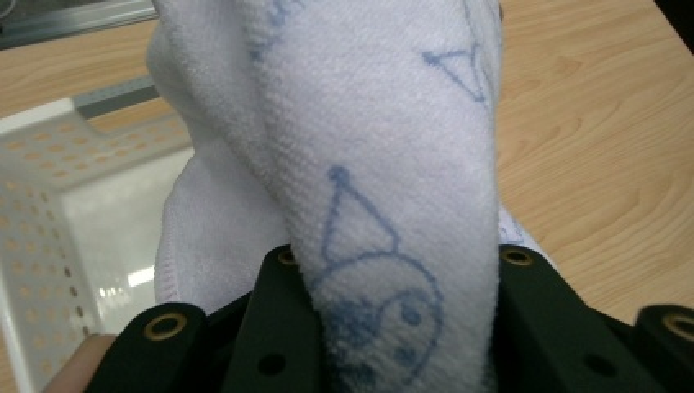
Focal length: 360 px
### Estimate the camera's range to point (521, 195). Give it in millimetres. Number only.
356

### Estimate depth: the white plastic basket at (38, 238). Give it in millimetres. Number only.
232

### Point (650, 30) is further than point (153, 27) by how much? Give it in millimetres. Number only.
126

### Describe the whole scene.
A black gripper is holding up a white cloth printed with blue line drawings, including a round face with a pointed ear or hat. Behind it is a table with a light wood-grain surface, and a white perforated basket sits on the left. Part of what looks like a person's finger shows at the lower left.

### Give the 3D distance separating the white plastic basket at (38, 238) and point (436, 375). Give it in millimetres. Number only.
277

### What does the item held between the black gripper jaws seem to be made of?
It seems to be made of a soft, fuzzy fabric like terry cloth.

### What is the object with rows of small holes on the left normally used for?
Holding or storing items

